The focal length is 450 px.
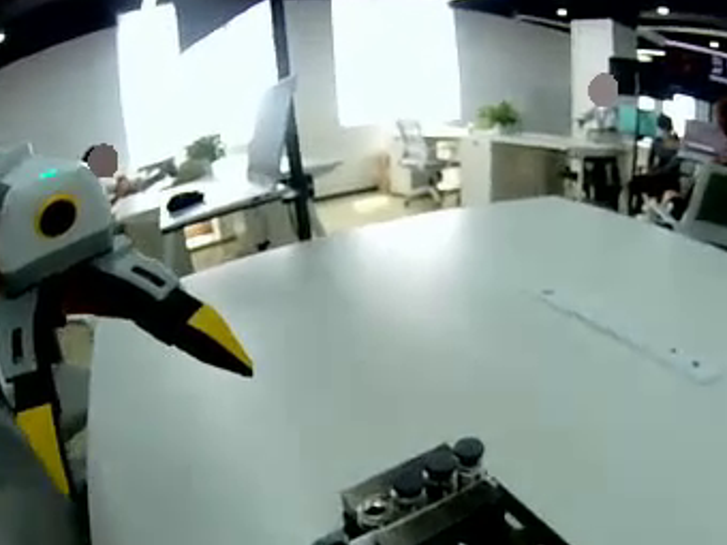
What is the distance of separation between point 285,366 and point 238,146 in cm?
432.8

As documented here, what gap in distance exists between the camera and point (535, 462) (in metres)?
0.31

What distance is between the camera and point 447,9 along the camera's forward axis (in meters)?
4.94

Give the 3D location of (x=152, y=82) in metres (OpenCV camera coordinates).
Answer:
(-2.039, -2.003, 3.899)

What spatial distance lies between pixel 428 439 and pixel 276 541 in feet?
0.49

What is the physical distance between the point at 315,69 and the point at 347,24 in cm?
67.0

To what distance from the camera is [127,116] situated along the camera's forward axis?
3883 mm

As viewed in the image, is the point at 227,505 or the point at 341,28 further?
the point at 341,28

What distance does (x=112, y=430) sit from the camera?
0.40 meters

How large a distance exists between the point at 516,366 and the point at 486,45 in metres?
5.91

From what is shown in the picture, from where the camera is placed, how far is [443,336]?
511 millimetres

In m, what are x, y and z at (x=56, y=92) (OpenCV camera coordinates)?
(-2.942, -1.984, 3.485)

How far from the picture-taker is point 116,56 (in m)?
3.66

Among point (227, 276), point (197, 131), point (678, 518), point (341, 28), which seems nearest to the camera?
point (678, 518)

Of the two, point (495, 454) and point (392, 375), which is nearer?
point (495, 454)

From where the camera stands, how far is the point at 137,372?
19.88 inches

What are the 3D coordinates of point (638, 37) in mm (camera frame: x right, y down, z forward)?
(3546, -3528, 4826)

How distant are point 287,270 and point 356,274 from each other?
13.3 centimetres

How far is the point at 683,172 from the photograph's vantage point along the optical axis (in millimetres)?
3404

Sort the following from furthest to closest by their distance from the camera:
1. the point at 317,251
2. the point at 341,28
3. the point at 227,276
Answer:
1. the point at 341,28
2. the point at 317,251
3. the point at 227,276

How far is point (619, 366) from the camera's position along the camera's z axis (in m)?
0.42

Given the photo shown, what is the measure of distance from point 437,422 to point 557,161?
14.385 ft

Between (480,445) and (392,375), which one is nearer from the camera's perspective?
(480,445)
